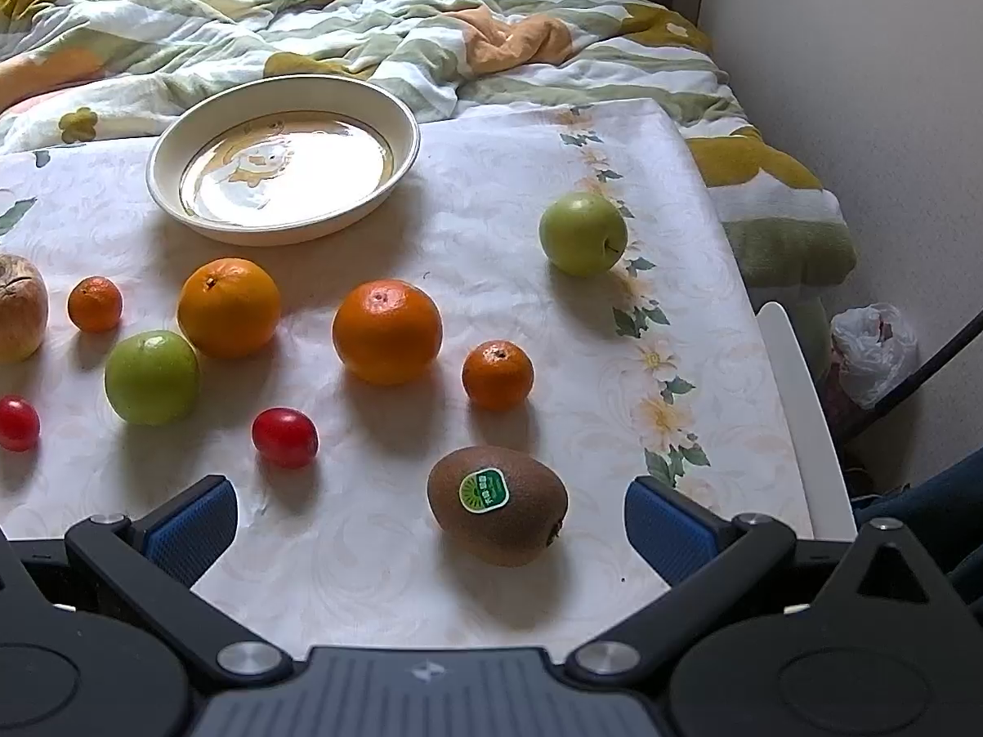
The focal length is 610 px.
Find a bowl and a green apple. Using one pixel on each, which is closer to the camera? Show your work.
Bowl: pixel (288, 157), depth ≈ 44.2 cm
Green apple: pixel (583, 231), depth ≈ 34.8 cm
Compare the depths: 34.8 < 44.2
Closer to the camera: green apple
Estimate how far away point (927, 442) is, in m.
0.616
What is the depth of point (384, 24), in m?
0.984
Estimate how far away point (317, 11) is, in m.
1.061
